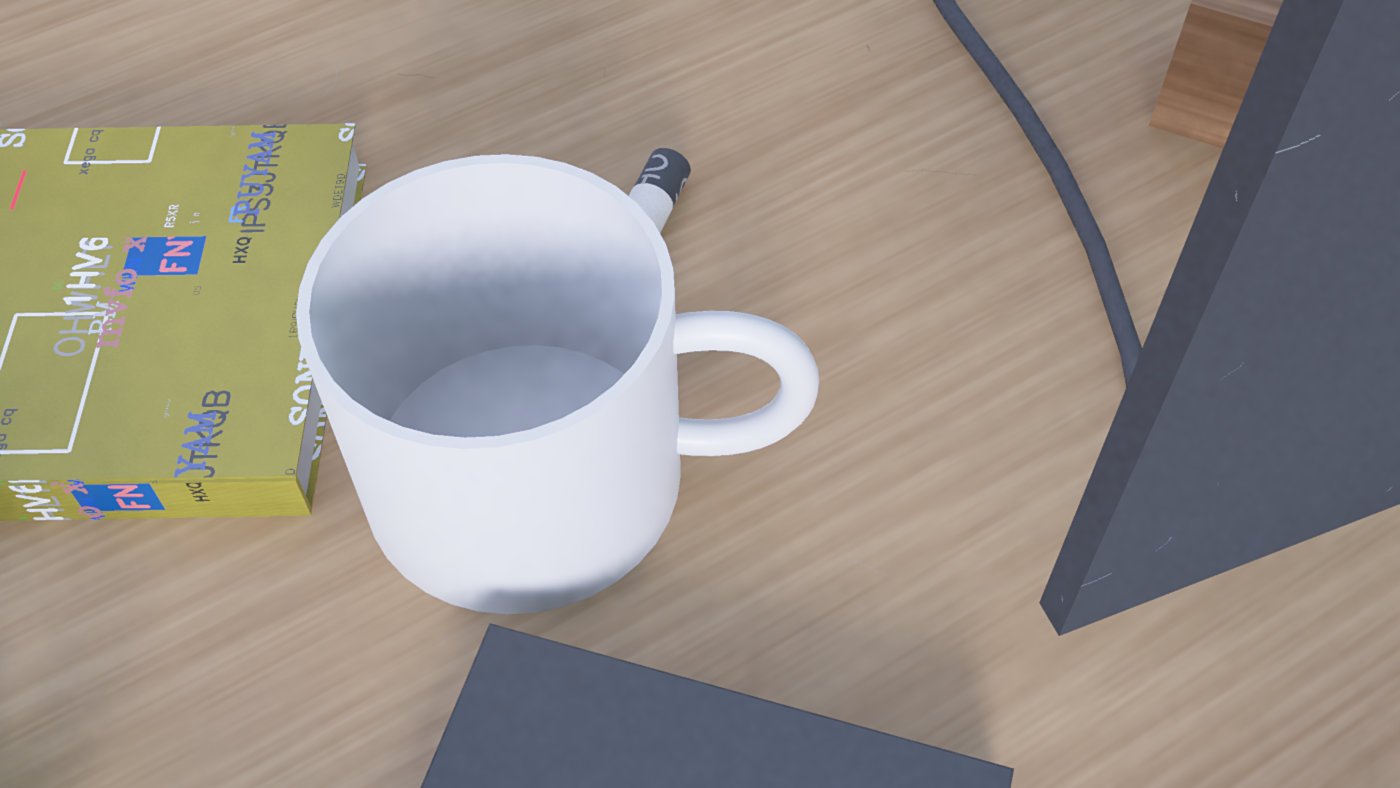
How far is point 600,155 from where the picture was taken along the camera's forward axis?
487 millimetres

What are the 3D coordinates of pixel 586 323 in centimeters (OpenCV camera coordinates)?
(-3.3, -2.0, 42.1)

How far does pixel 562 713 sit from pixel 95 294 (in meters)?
0.20

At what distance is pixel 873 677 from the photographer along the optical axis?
378mm

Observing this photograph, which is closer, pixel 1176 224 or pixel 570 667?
pixel 570 667

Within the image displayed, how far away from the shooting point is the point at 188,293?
428mm

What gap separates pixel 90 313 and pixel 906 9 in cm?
29.7

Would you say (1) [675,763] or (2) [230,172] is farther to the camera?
(2) [230,172]

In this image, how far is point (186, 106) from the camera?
0.50 m

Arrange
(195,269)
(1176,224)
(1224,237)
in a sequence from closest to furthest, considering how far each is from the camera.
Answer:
(1224,237), (195,269), (1176,224)

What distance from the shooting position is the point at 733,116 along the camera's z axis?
1.630 ft

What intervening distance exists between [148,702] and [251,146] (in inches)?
7.14

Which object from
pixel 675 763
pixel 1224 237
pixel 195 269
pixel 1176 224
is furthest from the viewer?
pixel 1176 224

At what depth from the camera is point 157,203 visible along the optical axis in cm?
44.9

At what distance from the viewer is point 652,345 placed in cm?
33.8

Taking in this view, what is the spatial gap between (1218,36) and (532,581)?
273 millimetres

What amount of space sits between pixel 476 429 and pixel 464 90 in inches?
5.73

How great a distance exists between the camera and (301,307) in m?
0.35

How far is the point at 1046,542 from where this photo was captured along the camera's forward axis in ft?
1.31

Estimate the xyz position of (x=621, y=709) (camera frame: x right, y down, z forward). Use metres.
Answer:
(-0.019, 0.076, 0.350)

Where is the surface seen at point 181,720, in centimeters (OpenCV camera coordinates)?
(-13.3, 8.4, 37.3)

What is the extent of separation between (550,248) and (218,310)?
0.344ft
